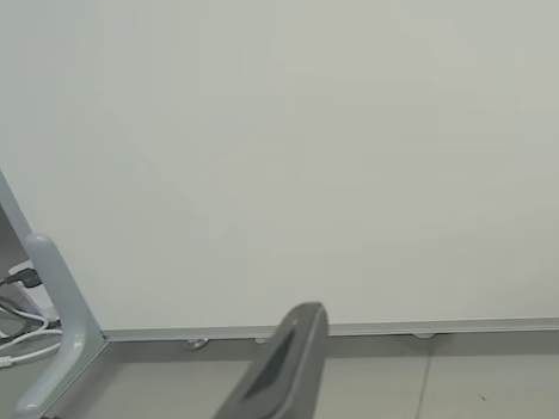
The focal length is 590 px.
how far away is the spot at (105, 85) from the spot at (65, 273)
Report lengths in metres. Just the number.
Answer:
0.288
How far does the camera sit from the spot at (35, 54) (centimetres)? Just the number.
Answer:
72.3
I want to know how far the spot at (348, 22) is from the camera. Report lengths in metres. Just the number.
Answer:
0.603
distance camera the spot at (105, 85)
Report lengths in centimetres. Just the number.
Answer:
71.9
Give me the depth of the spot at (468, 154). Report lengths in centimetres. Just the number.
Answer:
63.3
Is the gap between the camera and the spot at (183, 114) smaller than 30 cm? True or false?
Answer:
false
